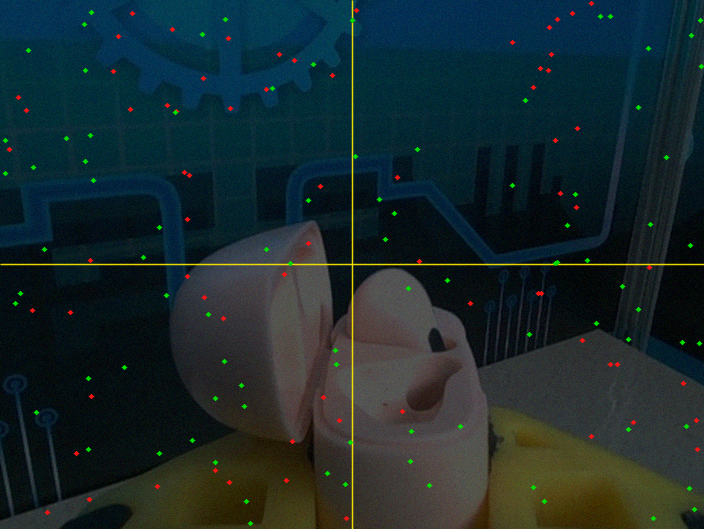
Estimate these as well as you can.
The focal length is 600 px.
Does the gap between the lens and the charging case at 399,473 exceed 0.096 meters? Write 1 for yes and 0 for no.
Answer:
0
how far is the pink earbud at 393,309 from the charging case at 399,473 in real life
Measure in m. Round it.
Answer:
0.03
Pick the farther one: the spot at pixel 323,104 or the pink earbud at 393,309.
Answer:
spot at pixel 323,104
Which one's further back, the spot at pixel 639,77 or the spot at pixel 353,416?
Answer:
spot at pixel 639,77
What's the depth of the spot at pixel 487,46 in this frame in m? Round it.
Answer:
0.63
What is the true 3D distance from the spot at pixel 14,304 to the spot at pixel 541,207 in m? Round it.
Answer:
0.58
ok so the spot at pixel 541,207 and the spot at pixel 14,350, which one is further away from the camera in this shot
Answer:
spot at pixel 541,207
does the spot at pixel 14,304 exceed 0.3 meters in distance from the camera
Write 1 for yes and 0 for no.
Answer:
1
